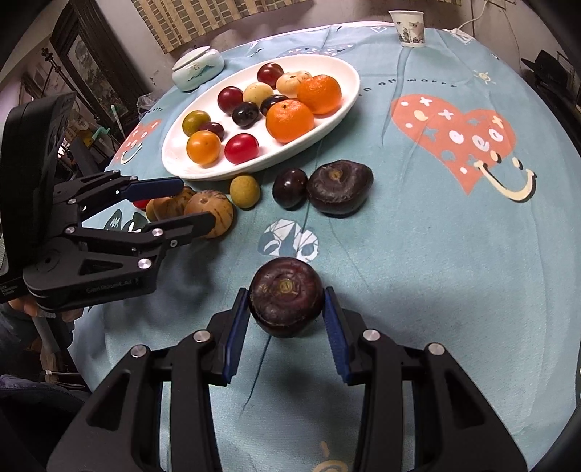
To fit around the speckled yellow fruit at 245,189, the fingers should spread 24 millimeters.
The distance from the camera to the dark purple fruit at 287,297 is 107 millimeters.
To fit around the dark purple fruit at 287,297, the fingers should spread 39 millimeters.
